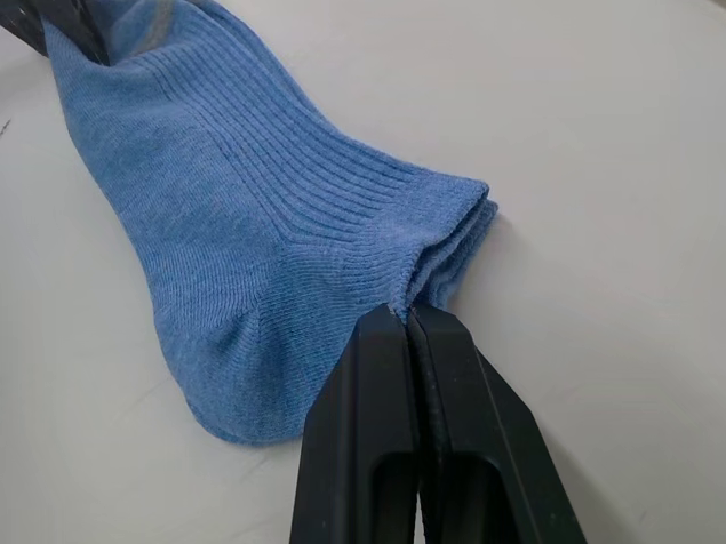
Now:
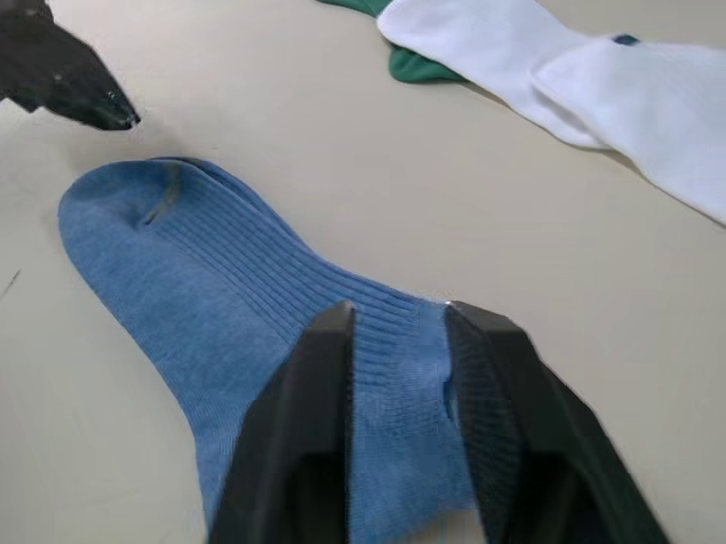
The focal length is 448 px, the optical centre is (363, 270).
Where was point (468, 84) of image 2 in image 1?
out of view
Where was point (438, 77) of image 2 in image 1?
out of view
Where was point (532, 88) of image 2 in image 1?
out of view
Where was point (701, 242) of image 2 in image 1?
out of view
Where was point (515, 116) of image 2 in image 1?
out of view
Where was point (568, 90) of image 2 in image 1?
out of view
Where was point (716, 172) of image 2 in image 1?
out of view
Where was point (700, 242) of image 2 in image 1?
out of view
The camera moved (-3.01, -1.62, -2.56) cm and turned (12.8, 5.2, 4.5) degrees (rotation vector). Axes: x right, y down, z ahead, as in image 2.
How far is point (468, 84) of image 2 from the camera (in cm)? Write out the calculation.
In image 1: out of view, so can't triangulate
Estimated depth ≈ 26.9 cm
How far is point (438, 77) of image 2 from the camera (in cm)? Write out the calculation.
In image 1: out of view, so can't triangulate
Estimated depth ≈ 27.8 cm
